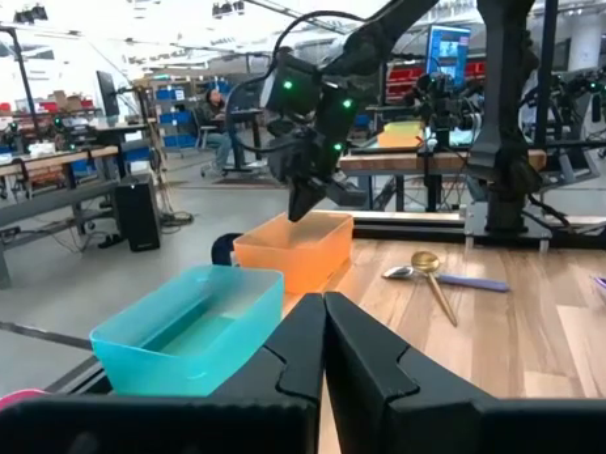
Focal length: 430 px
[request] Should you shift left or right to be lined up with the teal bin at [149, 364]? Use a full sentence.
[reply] To bring the tool in line with the teal bin at [149, 364], nudge it left.
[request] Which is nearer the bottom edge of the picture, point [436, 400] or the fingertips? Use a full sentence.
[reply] Point [436, 400] is closer to the bottom edge than the fingertips.
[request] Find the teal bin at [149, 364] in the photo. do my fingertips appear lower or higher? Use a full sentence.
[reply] In the photo, the fingertips appear higher than the teal bin at [149, 364].
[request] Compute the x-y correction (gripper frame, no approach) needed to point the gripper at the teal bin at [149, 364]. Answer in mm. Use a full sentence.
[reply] To center the teal bin at [149, 364] on the tool axis, the gripper moves 126 mm to the left and 164 mm down.
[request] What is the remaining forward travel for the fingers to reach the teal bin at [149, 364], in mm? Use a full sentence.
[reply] In the gripper's forward direction, the gap from the tips to the teal bin at [149, 364] measures 200 mm.
